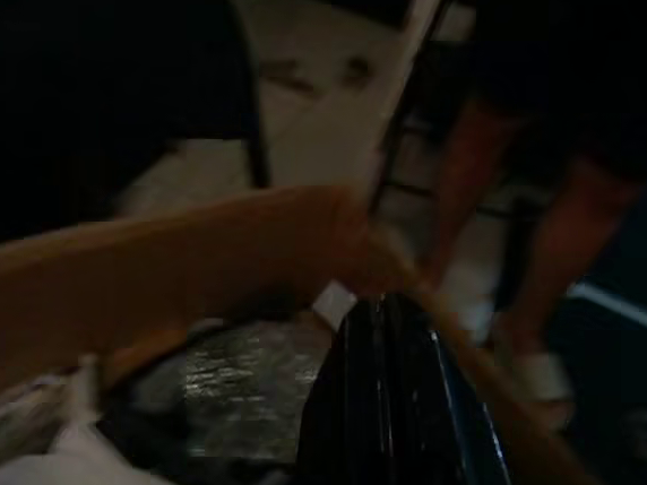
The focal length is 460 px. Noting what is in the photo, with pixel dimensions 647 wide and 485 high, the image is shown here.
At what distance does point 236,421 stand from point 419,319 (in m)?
0.234

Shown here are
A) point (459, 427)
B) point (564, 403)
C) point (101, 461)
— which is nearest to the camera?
point (459, 427)

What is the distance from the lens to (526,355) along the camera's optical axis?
1035 mm

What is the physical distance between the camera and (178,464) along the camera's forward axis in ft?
0.842

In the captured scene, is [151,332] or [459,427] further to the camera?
[151,332]

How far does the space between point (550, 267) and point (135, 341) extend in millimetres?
819

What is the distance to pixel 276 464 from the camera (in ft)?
0.869

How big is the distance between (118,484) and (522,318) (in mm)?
984

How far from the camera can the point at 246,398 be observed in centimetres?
29.6

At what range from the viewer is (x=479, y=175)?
0.933m

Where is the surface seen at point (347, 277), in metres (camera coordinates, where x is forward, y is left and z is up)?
(0.399, -0.022, -0.031)

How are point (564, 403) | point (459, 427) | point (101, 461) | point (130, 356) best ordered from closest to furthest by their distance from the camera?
point (459, 427), point (101, 461), point (130, 356), point (564, 403)

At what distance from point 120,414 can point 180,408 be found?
35 mm

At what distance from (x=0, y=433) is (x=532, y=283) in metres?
0.946

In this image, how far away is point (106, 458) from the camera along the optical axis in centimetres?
24.1

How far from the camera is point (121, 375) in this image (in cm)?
31.3

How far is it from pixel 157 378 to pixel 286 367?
0.084m

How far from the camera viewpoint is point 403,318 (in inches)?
3.29

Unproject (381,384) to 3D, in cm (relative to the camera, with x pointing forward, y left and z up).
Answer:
(7.8, -1.0, -2.4)

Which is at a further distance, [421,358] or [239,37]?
[239,37]

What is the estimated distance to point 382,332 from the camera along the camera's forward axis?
84 millimetres

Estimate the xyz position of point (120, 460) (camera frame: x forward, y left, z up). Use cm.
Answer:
(24.2, 10.5, -11.4)
